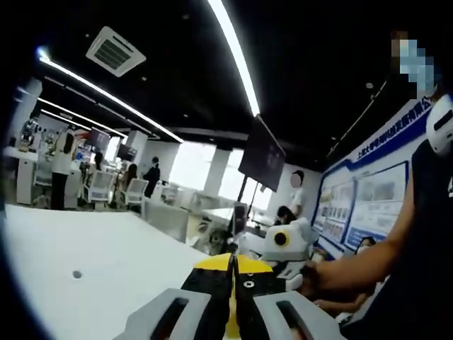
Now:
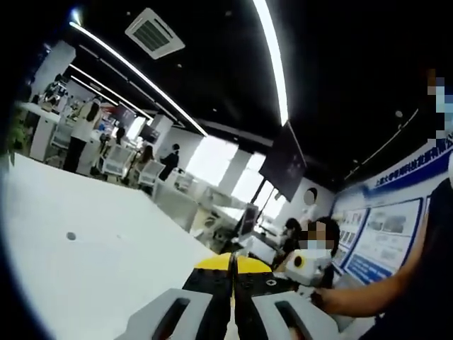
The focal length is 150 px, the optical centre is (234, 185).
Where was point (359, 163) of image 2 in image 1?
[338, 140]
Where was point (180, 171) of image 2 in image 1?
[163, 183]
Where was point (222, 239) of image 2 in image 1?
[219, 241]
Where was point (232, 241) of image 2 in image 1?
[228, 241]
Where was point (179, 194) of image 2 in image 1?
[167, 206]
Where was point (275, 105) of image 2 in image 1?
[244, 98]
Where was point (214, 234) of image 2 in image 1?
[210, 238]
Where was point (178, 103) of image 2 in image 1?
[148, 115]
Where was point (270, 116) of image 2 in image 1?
[241, 111]
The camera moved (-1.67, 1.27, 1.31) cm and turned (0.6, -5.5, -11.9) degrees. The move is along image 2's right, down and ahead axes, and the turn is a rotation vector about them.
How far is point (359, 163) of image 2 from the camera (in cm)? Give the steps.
Match in image 1: (338, 140)
Lens distortion: too large to triangulate
Depth by eye ≈ 240.0 cm
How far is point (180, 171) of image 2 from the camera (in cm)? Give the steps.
Match in image 1: (163, 183)
Lens distortion: too large to triangulate
Depth by eye ≈ 440.9 cm
